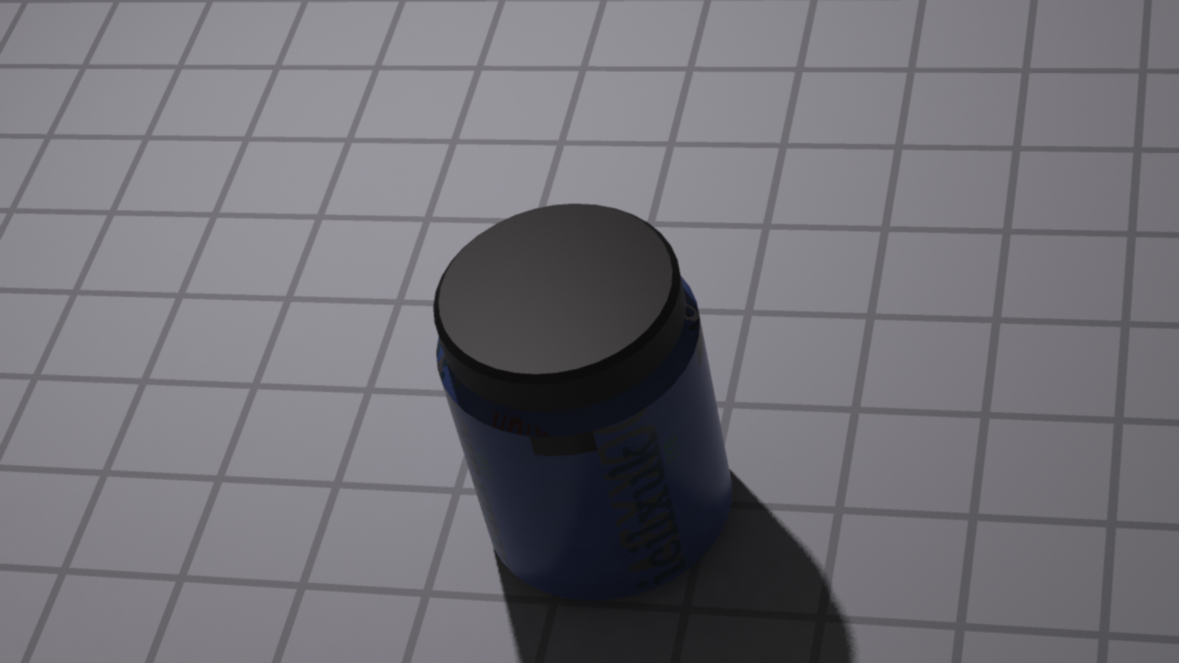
Give the 3D distance separating pixel (x=258, y=406) and the jar at (x=584, y=400). Give it in centimeters. A rough figure will do. Return JSON.
Answer:
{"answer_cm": 18}
Give an estimate of the distance between pixel (x=600, y=380) and pixel (x=444, y=407). Give it in centimeters. A rough figure will do. Return JSON.
Answer:
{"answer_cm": 14}
distance from camera to the jar at (x=584, y=400)? Give it in centimeters. A rough figure will do. Return JSON.
Answer:
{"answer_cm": 65}
What distance is pixel (x=1126, y=142) from the camera at? Give it in centimeters. A rough figure will do. Return JSON.
Answer:
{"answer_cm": 81}
camera to pixel (x=694, y=477) distance pls
Give it in centimeters. A rough figure will do. Return JSON.
Answer:
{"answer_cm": 69}
Tell me which of pixel (x=444, y=407) and pixel (x=600, y=380) is more distant from the lens. Return JSON.
Answer:
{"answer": "pixel (x=444, y=407)"}
